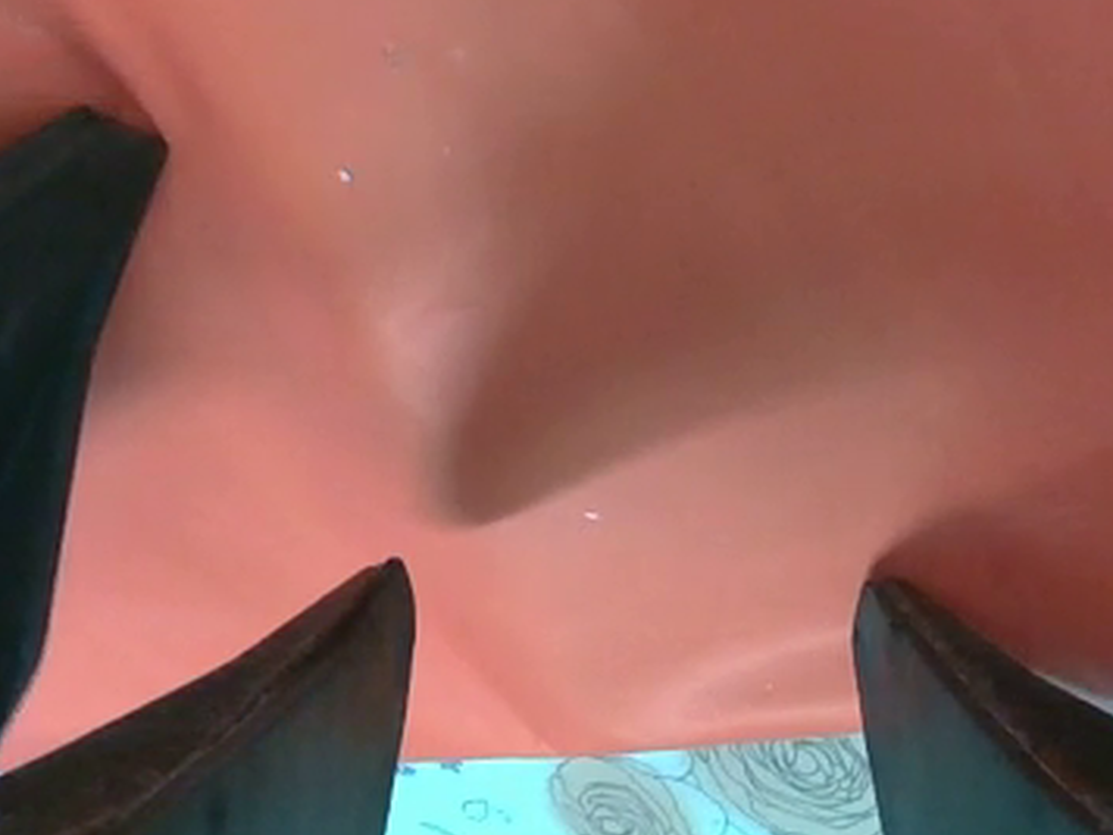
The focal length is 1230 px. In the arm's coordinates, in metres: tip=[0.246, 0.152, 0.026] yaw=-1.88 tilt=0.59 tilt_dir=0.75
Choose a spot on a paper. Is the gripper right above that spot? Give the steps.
Paper: at (892, 111)
Where the gripper would land: (691, 539)
Gap right in the picture ≈ 0.019 m
Gap up in the picture ≈ 0.060 m
Picture right, in the arm's axes = (cos(yaw), sin(yaw)) = (cos(-1.88), sin(-1.88)) = (-0.304, -0.953)
Picture up, in the arm's axes = (-sin(yaw), cos(yaw)) = (0.953, -0.304)
Move = gap right × picture right + gap up × picture up = 0.019 × (-0.304, -0.953) + 0.060 × (0.953, -0.304) = (0.051, -0.036) m
Goal = tip + move = (0.246, 0.152) + (0.051, -0.036) = (0.297, 0.116) m
Length of the move = √(0.051² + (-0.036)²) = 0.062 m
Lined up (within 0.02 m)? 0.062 ≥ 0.02, so no
